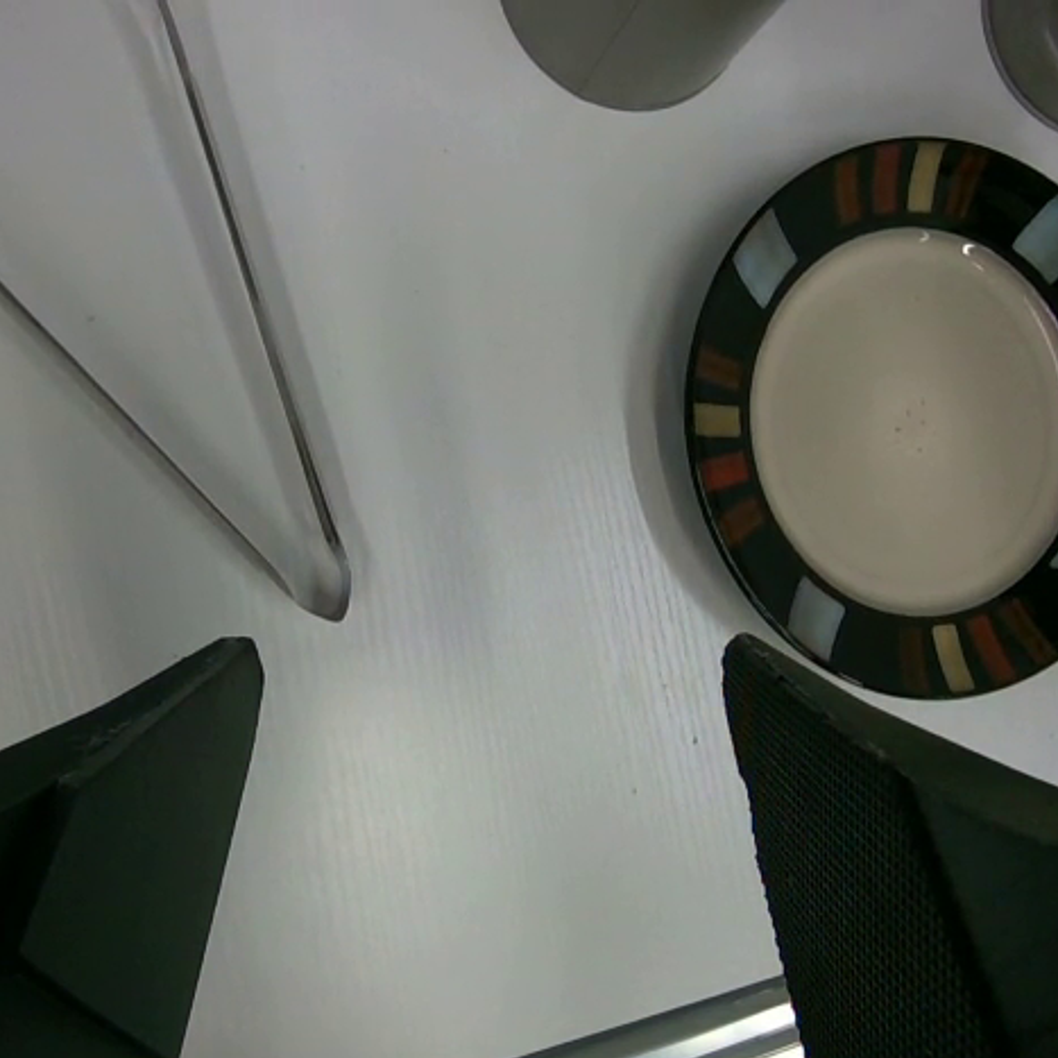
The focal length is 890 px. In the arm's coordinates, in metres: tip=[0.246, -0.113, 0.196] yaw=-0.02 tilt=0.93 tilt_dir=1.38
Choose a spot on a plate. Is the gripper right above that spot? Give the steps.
Plate: pixel (927, 397)
Spot straight below the gripper: (380, 617)
Gap right in the image ≈ 0.225 m
Gap up in the image ≈ 0.090 m
Image right, in the arm's axes = (cos(yaw), sin(yaw)) = (cos(-0.02), sin(-0.02)) = (1.000, -0.020)
Image up, in the arm's axes = (-sin(yaw), cos(yaw)) = (0.020, 1.000)
Move = gap right × image right + gap up × image up = 0.225 × (1.000, -0.020) + 0.090 × (0.020, 1.000) = (0.227, 0.085) m
New position = tip + move = (0.246, -0.113) + (0.227, 0.085) = (0.473, -0.028) m
Distance to move = √(0.227² + 0.085²) = 0.242 m
Lined up (within 0.02 m)? 0.242 ≥ 0.02, so no
